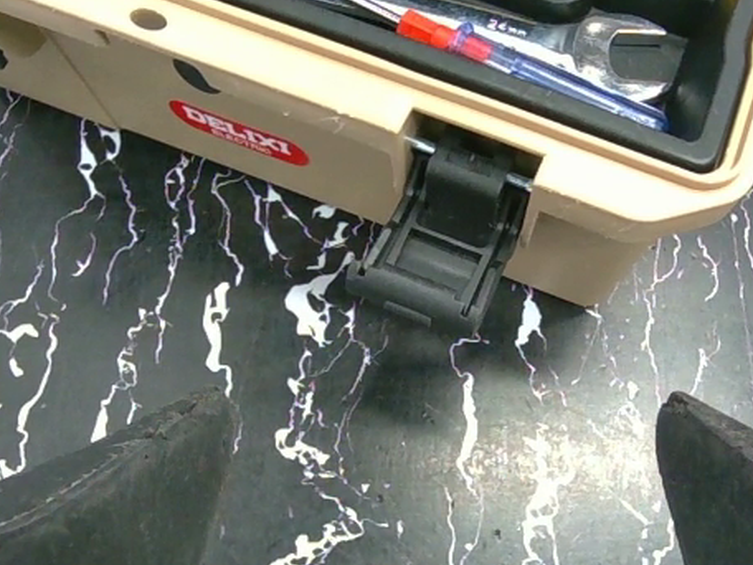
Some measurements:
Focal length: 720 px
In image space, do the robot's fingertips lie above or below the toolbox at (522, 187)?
below
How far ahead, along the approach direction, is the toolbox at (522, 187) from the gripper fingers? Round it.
12cm
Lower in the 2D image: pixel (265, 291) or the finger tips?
the finger tips
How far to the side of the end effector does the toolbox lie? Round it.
right 3cm
